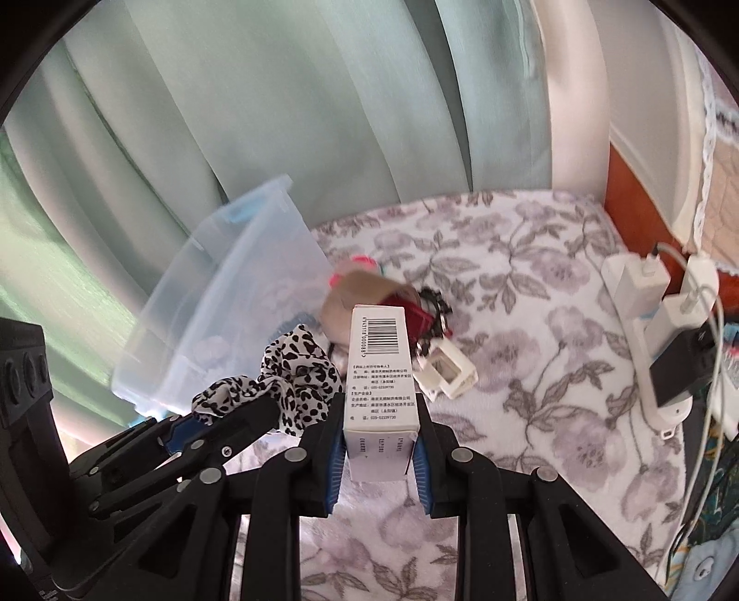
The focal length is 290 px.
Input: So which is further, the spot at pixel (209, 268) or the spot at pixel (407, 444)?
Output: spot at pixel (209, 268)
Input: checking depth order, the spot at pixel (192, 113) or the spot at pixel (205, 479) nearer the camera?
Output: spot at pixel (205, 479)
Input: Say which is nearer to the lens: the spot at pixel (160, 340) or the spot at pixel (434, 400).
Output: spot at pixel (434, 400)
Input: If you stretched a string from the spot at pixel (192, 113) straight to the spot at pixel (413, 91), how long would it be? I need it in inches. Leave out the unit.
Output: 11.6
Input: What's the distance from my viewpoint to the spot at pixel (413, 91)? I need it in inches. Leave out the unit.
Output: 9.5
